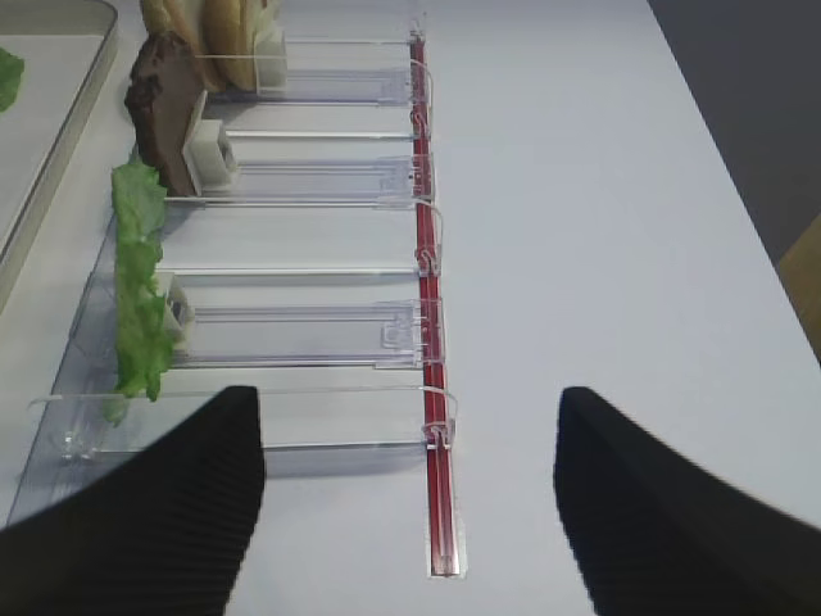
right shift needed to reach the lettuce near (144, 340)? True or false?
False
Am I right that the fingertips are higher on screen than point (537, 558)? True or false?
True.
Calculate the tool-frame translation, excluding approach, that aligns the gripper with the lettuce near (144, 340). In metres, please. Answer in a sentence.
The alignment correction needed for the lettuce near (144, 340) in the gripper frame is 0.106 m left and 0.043 m down.
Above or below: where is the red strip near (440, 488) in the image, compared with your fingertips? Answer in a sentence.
In the image, the red strip near (440, 488) is below the fingertips.
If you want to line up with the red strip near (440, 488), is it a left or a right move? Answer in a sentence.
In this image, the red strip near (440, 488) sits on the gripper's right.
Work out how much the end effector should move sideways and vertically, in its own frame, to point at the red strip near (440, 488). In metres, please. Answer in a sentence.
In the gripper's own frame, pointing the fingers straight at the red strip near (440, 488) calls for a shift of 0.013 m right and 0.122 m down.
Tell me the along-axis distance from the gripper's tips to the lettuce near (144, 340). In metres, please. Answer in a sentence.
The axial distance from the jaws to the lettuce near (144, 340) is 0.120 m.
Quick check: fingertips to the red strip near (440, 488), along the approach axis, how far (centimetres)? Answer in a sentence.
To be level with the red strip near (440, 488), the gripper must still advance 12.8 cm.
